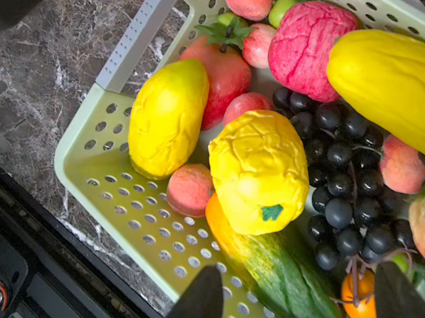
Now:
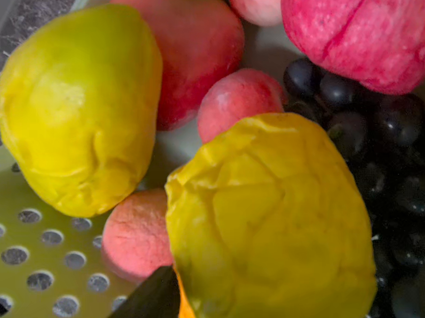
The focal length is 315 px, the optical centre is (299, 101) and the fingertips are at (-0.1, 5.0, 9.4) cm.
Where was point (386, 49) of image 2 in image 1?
[313, 77]
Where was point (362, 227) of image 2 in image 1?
[301, 156]
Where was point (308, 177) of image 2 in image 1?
[275, 134]
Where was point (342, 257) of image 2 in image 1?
[289, 167]
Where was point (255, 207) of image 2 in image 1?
[251, 144]
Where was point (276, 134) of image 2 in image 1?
[262, 117]
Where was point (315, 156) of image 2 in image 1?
[280, 127]
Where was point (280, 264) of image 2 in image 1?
[261, 166]
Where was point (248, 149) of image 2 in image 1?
[249, 123]
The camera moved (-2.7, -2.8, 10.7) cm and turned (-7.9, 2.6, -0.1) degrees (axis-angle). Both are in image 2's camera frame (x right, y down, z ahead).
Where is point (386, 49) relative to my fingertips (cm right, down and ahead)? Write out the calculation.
Match in image 1: (313, 77)
Lens distortion: small
With the camera's turn undone = (313, 77) rotated by (7.9, -2.6, 0.1) degrees = (299, 33)
Parallax in x = 299 − 386 = -87 px
Pixels from centre = 299 − 299 = 0 px
Depth = (focal length × move right − pixels from centre × move ahead) / parallax = (315 × (-2.7) − 0 × 10.7) / (-87) = (-850.5 − 0) / (-87) = -850.5 / (-87) = 9.8 cm
Right of the camera = (x − centre x) × depth / focal length = (386 − 299) × 9.8 / 315 = 2.7 cm
Down from the camera = (y − centre y) × depth / focal length = (49 − 101) × 9.8 / 315 = -1.6 cm
Offset = (right, down, depth) − fingertips = (2.7, -1.6, 9.8) − (-0.1, 5.0, 9.4) = (2.8, -6.6, 0.4) cm
Between the fingers? no
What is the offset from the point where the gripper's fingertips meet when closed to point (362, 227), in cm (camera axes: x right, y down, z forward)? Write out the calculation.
Match in image 1: (301, 156)
Lens distortion: small
With the camera's turn undone = (301, 156) rotated by (7.9, -2.6, 0.1) degrees = (287, 112)
Parallax in y = 112 − 227 = -115 px
Pixels from centre = 112 − 101 = 11 px
Depth = (focal length × move down − pixels from centre × move ahead) / parallax = (315 × (-2.8) − 11 × 10.7) / (-115) = (-882 − 117.7) / (-115) = -999.7 / (-115) = 8.7 cm
Right of the camera ≈ 1.8 cm
Down from the camera ≈ 3.3 cm
Offset = (right, down, depth) − fingertips = (1.8, 3.3, 8.7) − (-0.1, 5.0, 9.4) = (1.9, -1.7, -0.7) cm
Between the fingers? no
